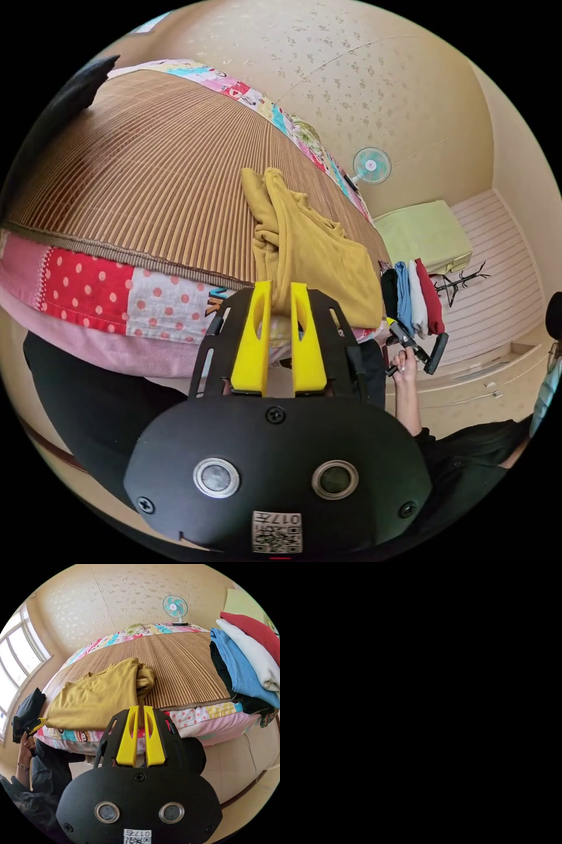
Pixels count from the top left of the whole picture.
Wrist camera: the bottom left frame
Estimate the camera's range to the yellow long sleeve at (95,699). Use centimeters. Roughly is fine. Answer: Roughly 27 centimeters from the viewpoint.
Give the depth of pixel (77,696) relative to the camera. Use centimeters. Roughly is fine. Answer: Somewhere near 32 centimeters.
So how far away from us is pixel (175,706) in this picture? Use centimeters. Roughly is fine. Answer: Close to 23 centimeters.
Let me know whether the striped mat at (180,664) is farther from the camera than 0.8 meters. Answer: No.
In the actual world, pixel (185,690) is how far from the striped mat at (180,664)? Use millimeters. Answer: Straight line: 161 millimeters.
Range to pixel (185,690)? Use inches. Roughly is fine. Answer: Roughly 10 inches from the viewpoint.
